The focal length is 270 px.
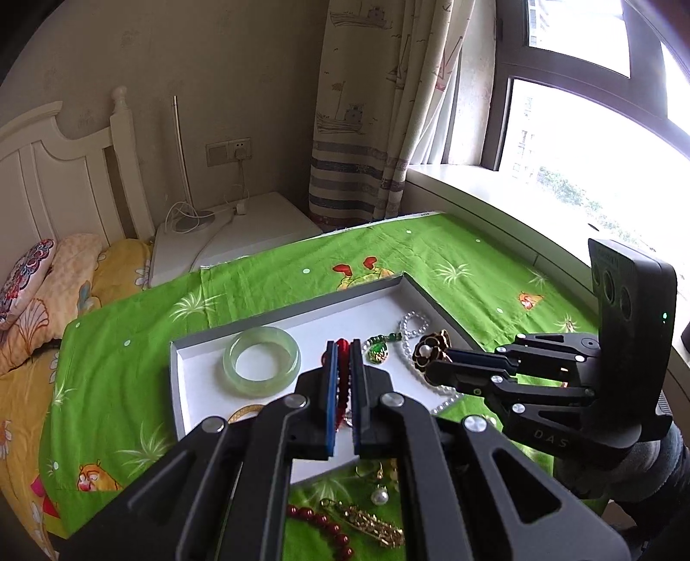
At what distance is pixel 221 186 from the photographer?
88.9 cm

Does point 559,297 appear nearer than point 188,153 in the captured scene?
Yes

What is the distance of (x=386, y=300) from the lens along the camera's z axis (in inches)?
13.10

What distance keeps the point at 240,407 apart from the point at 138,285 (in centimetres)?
59.3

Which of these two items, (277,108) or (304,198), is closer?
(277,108)

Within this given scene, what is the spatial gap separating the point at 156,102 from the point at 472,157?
1116 mm

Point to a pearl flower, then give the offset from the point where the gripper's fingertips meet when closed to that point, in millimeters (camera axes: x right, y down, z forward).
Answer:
(431, 350), offset (61, 11, 43)

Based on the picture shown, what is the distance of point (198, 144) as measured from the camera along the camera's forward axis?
749 millimetres

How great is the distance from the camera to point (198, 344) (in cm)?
24.4

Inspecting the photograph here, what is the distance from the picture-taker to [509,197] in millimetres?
539

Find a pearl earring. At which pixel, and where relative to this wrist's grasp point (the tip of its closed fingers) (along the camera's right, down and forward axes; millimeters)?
(380, 496), offset (27, 125, 21)

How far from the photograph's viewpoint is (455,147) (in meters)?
0.712

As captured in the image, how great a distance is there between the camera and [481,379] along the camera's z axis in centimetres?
13.9

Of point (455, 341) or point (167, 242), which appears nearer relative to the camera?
point (455, 341)

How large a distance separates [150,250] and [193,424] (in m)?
0.754

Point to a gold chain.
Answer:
[371,522]

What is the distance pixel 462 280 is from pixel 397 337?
0.547 feet

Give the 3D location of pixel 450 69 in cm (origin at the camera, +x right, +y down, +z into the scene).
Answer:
(25.6, -51.8, 44.8)

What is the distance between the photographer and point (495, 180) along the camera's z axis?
0.667m

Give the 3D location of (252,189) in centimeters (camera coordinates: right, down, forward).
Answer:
(-36.3, -37.5, 96.3)
